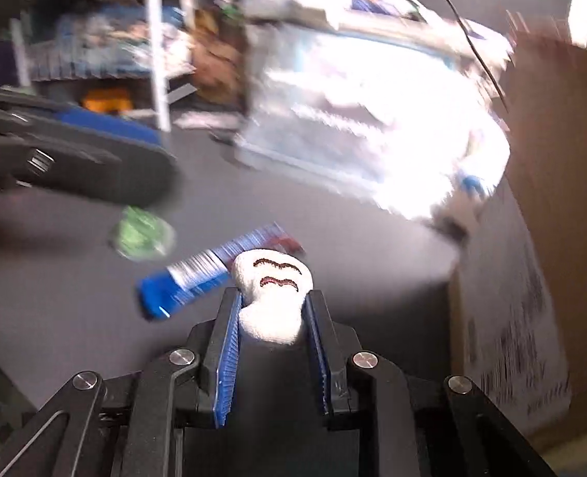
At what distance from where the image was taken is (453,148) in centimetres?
28.9

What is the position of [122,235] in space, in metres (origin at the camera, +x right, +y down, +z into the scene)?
(-0.133, 0.000, 0.223)

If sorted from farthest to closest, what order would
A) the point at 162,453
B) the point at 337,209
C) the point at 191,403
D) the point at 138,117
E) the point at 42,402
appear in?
the point at 138,117
the point at 337,209
the point at 42,402
the point at 191,403
the point at 162,453

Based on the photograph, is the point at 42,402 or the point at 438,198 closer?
the point at 42,402

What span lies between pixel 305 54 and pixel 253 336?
31.4 centimetres

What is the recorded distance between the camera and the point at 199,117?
15.98 inches

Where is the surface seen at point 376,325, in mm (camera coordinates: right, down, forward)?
(53, 55, 193)

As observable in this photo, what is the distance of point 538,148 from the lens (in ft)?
0.350

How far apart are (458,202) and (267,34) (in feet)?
0.986

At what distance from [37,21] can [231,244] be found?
610mm

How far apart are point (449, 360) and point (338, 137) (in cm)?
23.1

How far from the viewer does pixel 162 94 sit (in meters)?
0.347

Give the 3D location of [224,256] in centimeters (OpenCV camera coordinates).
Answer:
(-4.5, 1.2, 20.6)

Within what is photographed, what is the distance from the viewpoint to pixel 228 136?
14.22 inches

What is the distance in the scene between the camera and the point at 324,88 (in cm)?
30.9

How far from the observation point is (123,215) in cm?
25.0

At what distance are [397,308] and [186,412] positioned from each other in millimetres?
167

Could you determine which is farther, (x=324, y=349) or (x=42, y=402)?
(x=42, y=402)

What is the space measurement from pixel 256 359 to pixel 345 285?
81 mm

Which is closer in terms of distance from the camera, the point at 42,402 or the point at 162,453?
the point at 162,453

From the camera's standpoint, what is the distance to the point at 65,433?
0.148 ft

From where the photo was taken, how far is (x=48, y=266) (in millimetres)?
196

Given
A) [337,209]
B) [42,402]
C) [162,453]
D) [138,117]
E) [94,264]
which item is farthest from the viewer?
[138,117]
